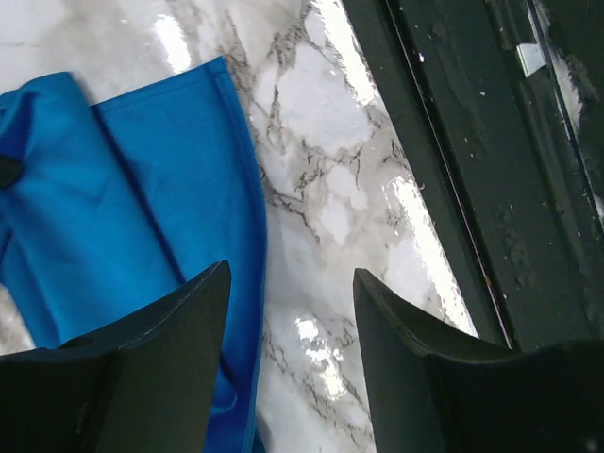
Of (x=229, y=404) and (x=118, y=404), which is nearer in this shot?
(x=118, y=404)

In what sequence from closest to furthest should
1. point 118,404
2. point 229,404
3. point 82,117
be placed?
point 118,404 < point 82,117 < point 229,404

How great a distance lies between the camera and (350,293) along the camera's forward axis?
206mm

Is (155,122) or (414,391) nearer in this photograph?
(414,391)

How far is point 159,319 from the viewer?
91 millimetres

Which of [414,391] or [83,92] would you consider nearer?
[414,391]

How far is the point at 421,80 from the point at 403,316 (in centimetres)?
14.5

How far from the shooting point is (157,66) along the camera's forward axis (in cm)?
18.9

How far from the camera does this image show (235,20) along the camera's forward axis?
0.609 ft

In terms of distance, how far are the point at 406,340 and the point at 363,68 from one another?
0.15m

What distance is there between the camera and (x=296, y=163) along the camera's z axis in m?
0.20

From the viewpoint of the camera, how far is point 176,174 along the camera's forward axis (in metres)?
0.19

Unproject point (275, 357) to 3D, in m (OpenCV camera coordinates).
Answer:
(-0.017, 0.072, 0.212)

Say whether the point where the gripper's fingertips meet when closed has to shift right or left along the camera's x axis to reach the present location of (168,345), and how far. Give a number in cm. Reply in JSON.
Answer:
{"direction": "left", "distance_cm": 2.5}

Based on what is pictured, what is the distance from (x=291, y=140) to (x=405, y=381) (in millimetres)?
148

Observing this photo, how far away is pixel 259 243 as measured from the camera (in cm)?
19.8

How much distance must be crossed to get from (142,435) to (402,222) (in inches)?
6.29

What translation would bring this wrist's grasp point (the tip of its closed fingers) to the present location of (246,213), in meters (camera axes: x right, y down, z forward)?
(-0.024, -0.028, 0.048)

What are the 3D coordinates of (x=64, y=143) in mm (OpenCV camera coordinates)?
(-119, -43, 182)

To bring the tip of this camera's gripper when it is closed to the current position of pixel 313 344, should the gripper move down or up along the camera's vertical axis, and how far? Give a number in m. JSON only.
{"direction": "down", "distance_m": 0.046}

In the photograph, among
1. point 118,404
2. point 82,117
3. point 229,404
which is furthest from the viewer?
point 229,404

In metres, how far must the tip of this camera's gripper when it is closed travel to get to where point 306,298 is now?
0.06

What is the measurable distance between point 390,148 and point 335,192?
0.04m

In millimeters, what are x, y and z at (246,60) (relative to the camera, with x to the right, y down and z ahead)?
(-30, -87, 189)

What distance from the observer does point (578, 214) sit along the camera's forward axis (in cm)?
19.7

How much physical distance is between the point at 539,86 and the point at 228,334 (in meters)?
0.21

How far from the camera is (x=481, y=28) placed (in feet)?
0.61
